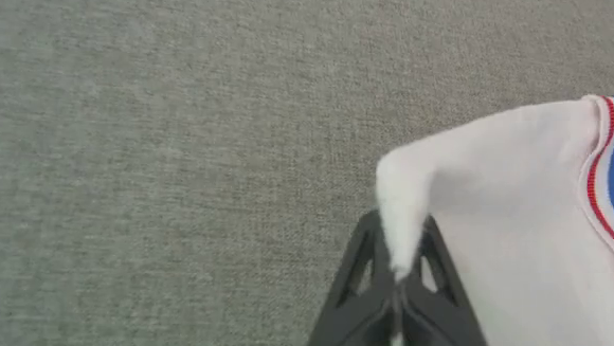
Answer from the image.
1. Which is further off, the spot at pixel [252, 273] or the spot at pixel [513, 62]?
the spot at pixel [513, 62]
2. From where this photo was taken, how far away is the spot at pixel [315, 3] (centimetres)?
approx. 21 cm
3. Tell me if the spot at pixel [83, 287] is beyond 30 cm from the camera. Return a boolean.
false
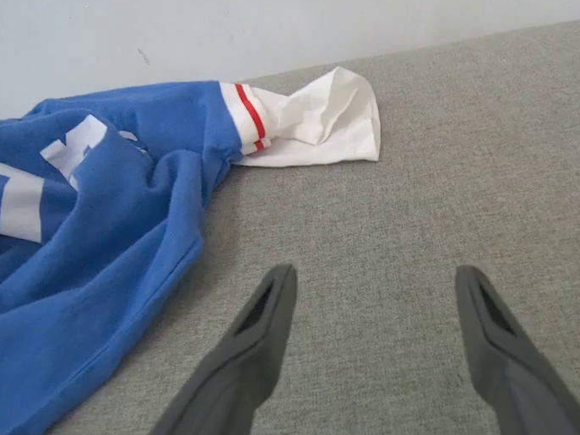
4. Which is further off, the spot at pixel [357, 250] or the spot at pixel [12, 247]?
the spot at pixel [12, 247]
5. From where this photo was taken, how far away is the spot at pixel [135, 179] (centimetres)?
approx. 22 cm
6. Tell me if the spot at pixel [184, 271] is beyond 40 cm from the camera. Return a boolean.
false
